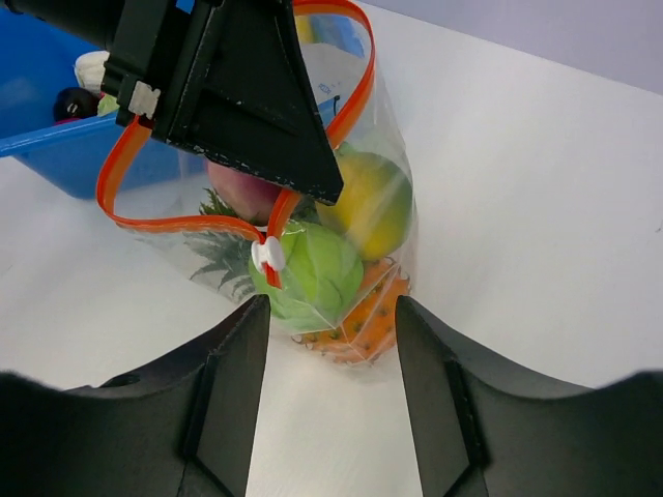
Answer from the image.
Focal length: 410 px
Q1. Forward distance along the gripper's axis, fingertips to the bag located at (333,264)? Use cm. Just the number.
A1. 5.4

